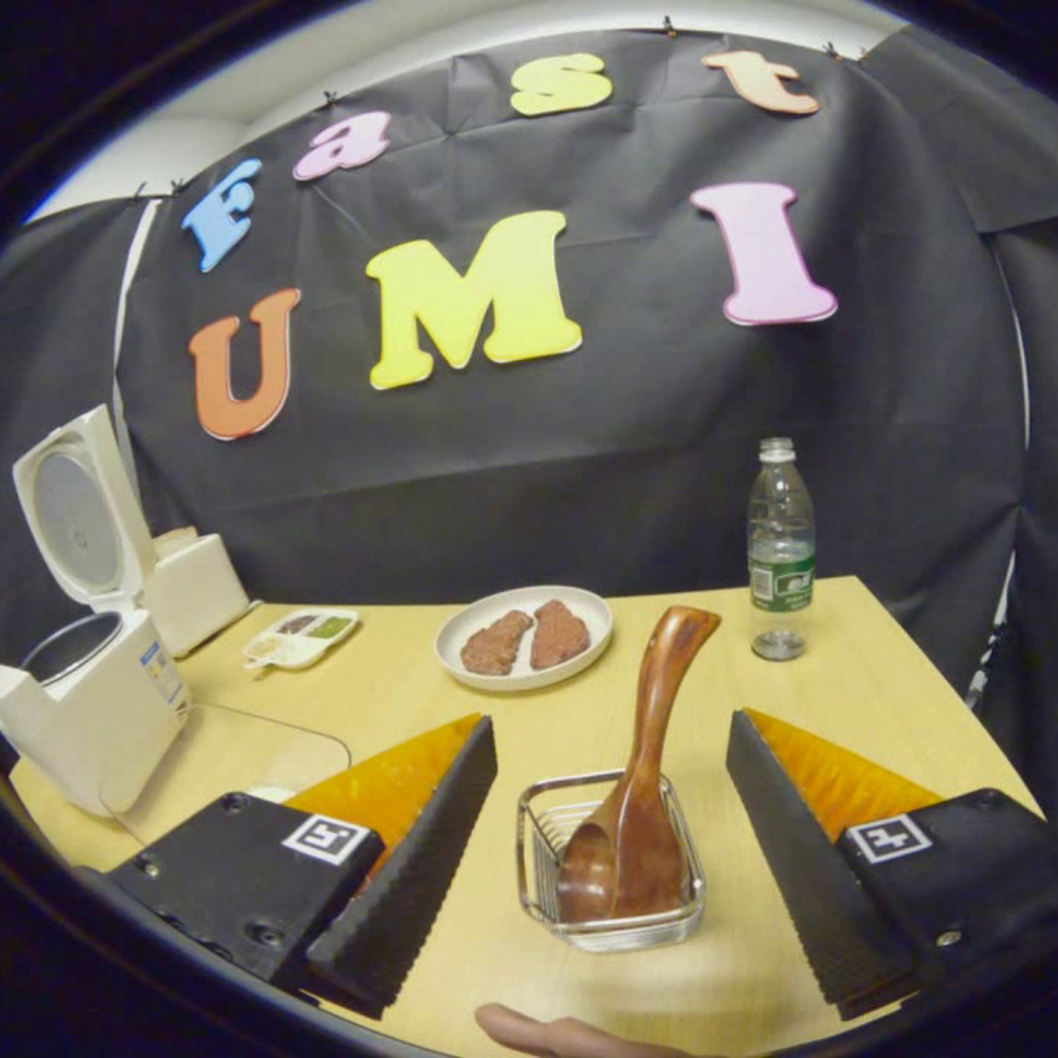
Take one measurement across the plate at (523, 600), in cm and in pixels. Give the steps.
Physical size ~ 20.2 cm
Opposite edges: (437, 654), (611, 623)
Size in pixels = sqrt((611 - 437)**2 + (654 - 623)**2) = 177 px
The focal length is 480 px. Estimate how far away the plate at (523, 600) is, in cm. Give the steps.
Depth = focal length * physical size / size in pixels = 480 * 20.2 / 177 = 54.8 cm
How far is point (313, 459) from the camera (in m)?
0.716
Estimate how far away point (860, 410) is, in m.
0.639
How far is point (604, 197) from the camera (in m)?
0.594
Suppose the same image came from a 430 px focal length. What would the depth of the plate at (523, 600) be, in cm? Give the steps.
Depth = focal length * physical size / size in pixels = 430 * 20.2 / 177 = 49.1 cm
